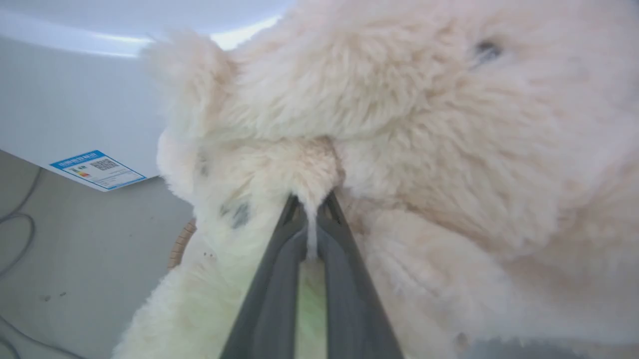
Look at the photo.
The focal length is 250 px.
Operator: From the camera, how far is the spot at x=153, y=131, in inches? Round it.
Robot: That's 13in.
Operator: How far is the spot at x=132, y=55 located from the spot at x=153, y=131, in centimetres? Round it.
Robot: About 13cm.
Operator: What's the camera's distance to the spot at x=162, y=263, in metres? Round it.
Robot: Looks like 0.40m.
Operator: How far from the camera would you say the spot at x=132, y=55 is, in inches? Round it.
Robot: It's roughly 9in from the lens.
